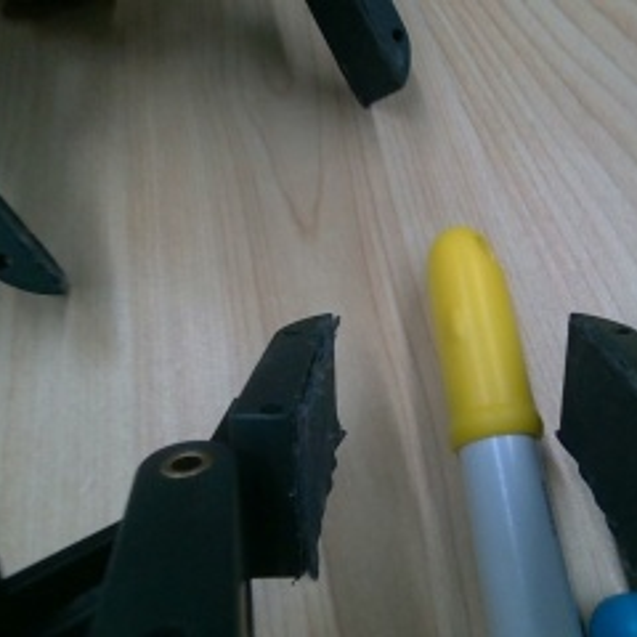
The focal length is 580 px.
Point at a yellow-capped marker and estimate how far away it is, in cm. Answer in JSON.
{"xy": [495, 420], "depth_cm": 10.1}
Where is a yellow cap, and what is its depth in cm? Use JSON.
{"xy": [471, 303], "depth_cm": 11.2}
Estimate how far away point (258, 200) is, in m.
0.143
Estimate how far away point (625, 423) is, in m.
0.073
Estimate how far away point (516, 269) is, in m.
0.134
